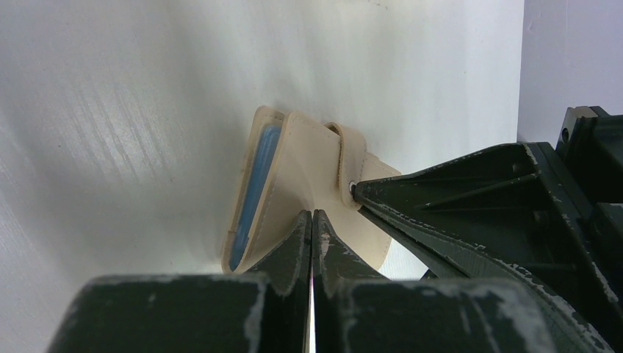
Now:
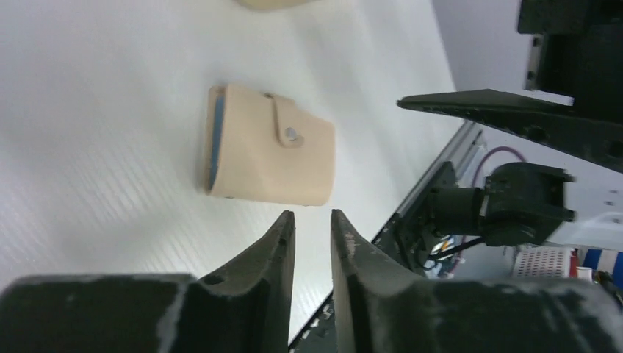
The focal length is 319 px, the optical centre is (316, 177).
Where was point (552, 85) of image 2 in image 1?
moved
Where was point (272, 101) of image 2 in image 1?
[339, 138]
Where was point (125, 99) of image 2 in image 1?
[123, 122]
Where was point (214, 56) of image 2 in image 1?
[271, 58]
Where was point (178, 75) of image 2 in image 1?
[214, 84]
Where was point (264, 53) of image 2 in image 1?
[337, 58]
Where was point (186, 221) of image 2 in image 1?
hidden
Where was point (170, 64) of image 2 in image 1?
[205, 65]
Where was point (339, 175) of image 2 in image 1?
hidden
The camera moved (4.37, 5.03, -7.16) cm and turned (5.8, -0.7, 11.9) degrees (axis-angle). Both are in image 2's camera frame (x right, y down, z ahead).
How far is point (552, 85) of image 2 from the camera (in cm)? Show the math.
In image 1: it moved, so can't triangulate
Depth ≈ 19.4 cm
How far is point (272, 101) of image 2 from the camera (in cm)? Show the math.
In image 1: (339, 138)
Lens distortion: small
With the camera's turn undone = (339, 138) rotated by (-5.8, 0.7, -11.9) degrees = (338, 166)
Shift in x = 338 − 272 = 66 px
Pixels from centre = 338 − 316 = 22 px
Depth = (focal length × move right − pixels from centre × move ahead) / shift = (319 × 4.37 − 22 × (-7.16)) / 66 = (1394.03 − (-157.52)) / 66 = 1551.55 / 66 = 23.5 cm
